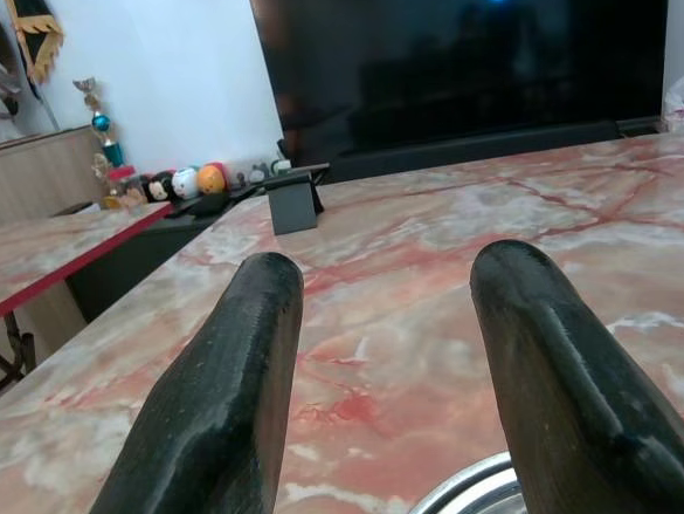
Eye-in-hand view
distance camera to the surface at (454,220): 59.0 cm
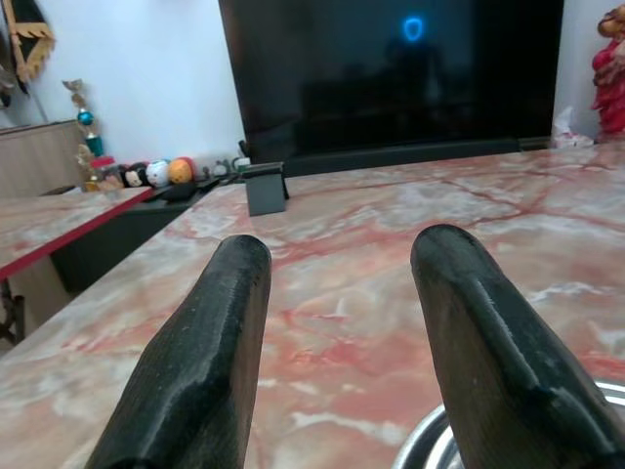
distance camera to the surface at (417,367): 29.4 cm
